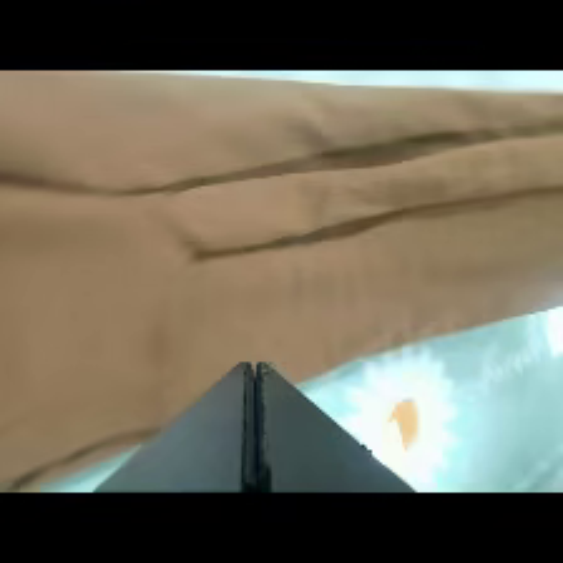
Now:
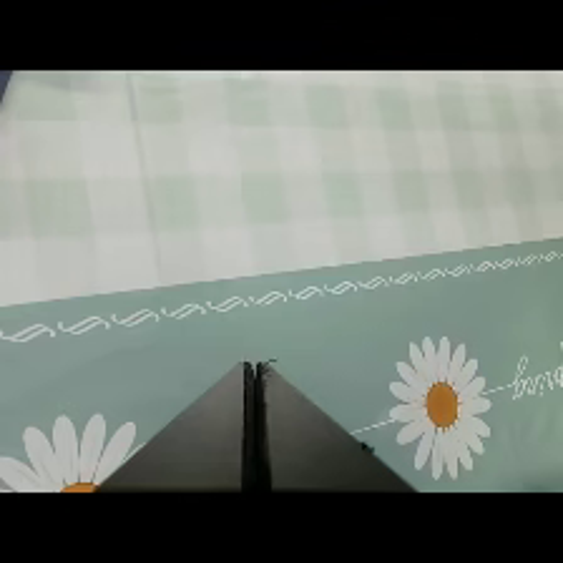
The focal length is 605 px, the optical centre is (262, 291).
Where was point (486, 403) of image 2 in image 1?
[451, 414]
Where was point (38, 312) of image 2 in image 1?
out of view
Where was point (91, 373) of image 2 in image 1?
out of view
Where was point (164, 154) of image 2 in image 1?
out of view
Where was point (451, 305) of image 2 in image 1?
[407, 302]
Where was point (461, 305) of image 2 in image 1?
[419, 298]
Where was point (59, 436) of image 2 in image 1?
out of view
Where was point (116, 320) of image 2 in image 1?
out of view
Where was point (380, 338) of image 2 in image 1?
[324, 370]
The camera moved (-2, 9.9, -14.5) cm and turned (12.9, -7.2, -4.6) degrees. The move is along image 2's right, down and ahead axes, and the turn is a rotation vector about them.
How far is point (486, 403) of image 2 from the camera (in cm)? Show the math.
Match in image 1: (451, 414)
Lens distortion: small
Corrected for the turn = (451, 414) rotated by (-12.9, 7.2, 4.6) degrees = (540, 597)
Shift in y = 597 − 403 = 194 px
Pixels from centre = 597 − 291 = 306 px
Depth = (focal length × move down − pixels from centre × move ahead) ÷ shift = (605 × 9.9 − 306 × (-14.5)) ÷ 194 = (5989.5 − (-4437)) ÷ 194 = 10426.5 ÷ 194 = 53.7 cm
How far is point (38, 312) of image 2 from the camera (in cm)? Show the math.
Match in image 1: out of view, so can't triangulate
Estimated depth ≈ 36.8 cm
